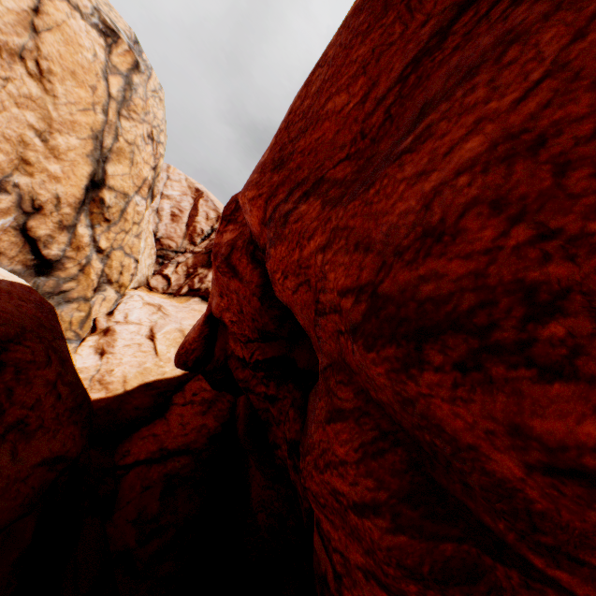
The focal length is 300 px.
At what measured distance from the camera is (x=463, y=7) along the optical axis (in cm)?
231

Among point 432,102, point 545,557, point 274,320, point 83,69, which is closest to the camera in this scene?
point 545,557

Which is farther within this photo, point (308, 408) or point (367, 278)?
point (308, 408)

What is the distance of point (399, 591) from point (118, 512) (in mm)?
16324

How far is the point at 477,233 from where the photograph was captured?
1.42m

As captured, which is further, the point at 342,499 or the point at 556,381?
the point at 342,499

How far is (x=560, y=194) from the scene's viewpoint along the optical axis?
1.26 m

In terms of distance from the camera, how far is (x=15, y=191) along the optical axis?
1323 centimetres

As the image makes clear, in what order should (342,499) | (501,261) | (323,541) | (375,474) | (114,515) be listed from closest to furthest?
(501,261) < (375,474) < (342,499) < (323,541) < (114,515)

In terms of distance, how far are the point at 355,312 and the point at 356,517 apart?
1.72m

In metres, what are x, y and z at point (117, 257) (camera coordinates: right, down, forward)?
(-11.72, -2.61, 19.45)

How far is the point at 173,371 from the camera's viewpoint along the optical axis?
19475 millimetres

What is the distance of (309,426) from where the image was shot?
11.5 feet

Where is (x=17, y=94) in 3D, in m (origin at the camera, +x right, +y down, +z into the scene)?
(-11.42, -8.30, 12.19)

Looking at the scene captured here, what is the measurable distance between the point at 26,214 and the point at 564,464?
19275 millimetres

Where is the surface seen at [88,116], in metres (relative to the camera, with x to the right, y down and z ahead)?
(-10.68, -9.25, 15.26)

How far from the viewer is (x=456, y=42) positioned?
2.18 m

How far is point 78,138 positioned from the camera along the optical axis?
594 inches

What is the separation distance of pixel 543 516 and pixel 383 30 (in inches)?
147

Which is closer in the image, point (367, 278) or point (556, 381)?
point (556, 381)

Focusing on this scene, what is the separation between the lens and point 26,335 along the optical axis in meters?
3.74

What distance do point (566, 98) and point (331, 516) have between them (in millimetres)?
3533

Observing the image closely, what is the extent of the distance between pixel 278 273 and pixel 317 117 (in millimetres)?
1760
